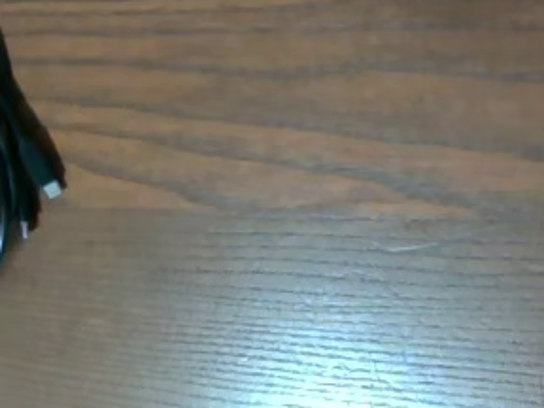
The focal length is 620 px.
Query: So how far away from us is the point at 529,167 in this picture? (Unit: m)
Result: It's roughly 0.212 m from the lens.
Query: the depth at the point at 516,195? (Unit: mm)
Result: I'd estimate 214 mm.
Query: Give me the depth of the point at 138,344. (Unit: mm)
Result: Estimated at 270 mm.
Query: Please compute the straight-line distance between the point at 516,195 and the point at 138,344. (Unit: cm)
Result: Close to 16.8 cm.
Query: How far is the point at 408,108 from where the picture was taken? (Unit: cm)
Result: Depth: 22.2 cm.
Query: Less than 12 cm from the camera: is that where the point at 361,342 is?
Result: No.
